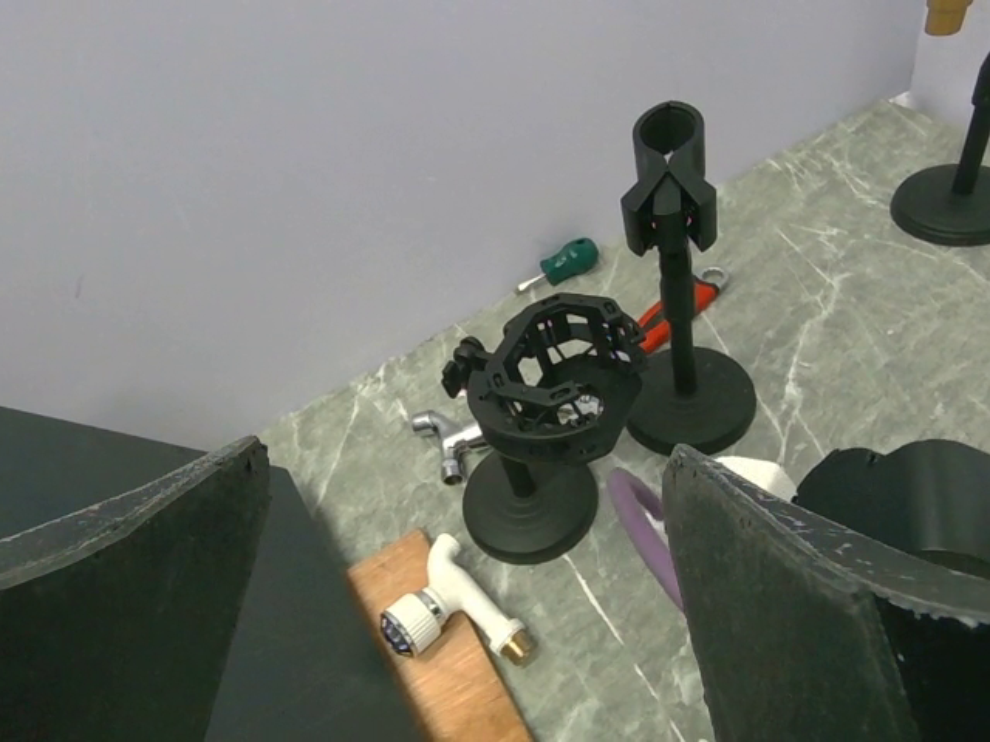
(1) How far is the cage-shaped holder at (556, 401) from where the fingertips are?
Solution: Estimated at 7.8 inches.
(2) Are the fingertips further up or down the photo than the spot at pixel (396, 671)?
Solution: The fingertips are further up in the photo.
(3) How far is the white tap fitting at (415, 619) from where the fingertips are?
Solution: Estimated at 13.5 inches.
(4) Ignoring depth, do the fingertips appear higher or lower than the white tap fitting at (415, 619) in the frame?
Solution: In the frame, the fingertips appear higher than the white tap fitting at (415, 619).
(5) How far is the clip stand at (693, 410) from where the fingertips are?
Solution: Estimated at 16.9 inches.
